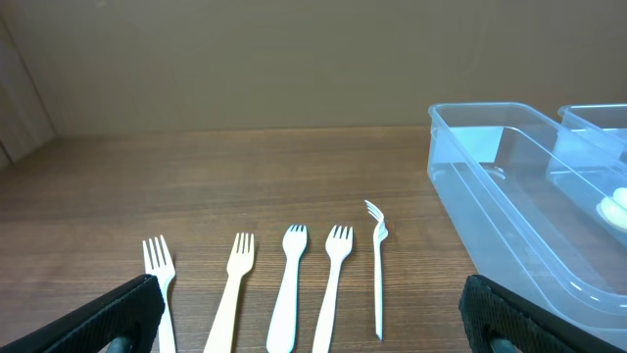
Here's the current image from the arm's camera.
Pixel (351,39) further away than pixel (442,251)? yes
What's the range from the camera to pixel (414,144)? A rough figure will do. ~55 centimeters
How far does the camera sit from pixel (442,170)? A rough figure will do. ~39 centimeters
Report the depth value at pixel (561,140). A rough figure will do. ~37 centimeters
